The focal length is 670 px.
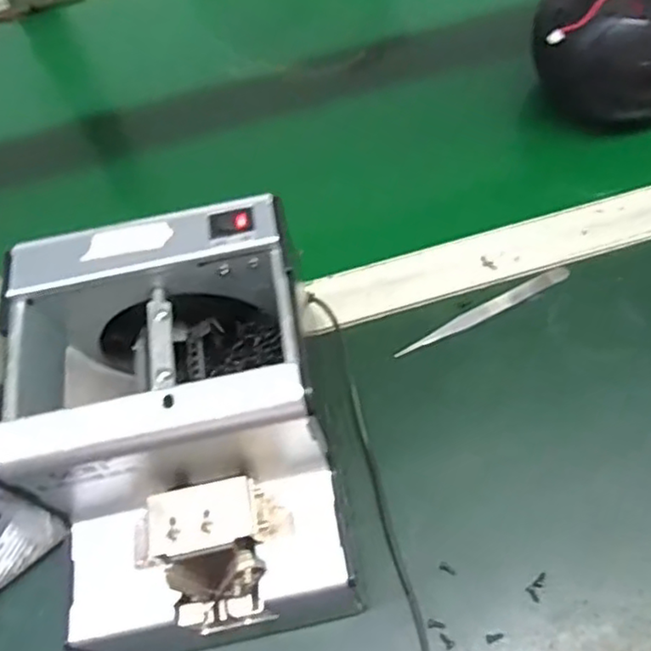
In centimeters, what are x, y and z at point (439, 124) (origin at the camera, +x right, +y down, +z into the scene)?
(10.4, -17.8, 59.1)

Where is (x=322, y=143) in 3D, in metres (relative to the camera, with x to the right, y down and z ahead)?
(0.000, -0.162, 0.600)

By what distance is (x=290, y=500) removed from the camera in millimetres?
357

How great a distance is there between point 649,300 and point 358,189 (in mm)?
292

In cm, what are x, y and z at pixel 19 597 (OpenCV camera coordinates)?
(-17.0, 15.3, 38.7)

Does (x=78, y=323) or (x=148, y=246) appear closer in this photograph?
(x=148, y=246)

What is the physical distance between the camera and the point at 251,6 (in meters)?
0.735

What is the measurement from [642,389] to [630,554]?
98 mm

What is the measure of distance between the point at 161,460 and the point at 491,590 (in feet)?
0.612

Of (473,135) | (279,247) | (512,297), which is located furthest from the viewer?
(473,135)

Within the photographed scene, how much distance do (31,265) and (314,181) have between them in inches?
13.47

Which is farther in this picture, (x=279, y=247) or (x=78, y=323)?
(x=78, y=323)

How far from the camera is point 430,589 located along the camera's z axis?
0.354m

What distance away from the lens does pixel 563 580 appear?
1.137 ft

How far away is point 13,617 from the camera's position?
38.5 centimetres

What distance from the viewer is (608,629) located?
332 mm

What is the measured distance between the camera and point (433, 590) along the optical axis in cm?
35.4

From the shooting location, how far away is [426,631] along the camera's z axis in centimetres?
34.5

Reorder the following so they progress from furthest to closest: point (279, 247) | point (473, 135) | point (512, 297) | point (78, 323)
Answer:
1. point (473, 135)
2. point (512, 297)
3. point (78, 323)
4. point (279, 247)

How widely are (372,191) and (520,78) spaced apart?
161mm

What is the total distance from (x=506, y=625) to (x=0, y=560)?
0.277 m

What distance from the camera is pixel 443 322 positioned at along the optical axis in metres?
0.435

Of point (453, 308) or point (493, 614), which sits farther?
point (453, 308)
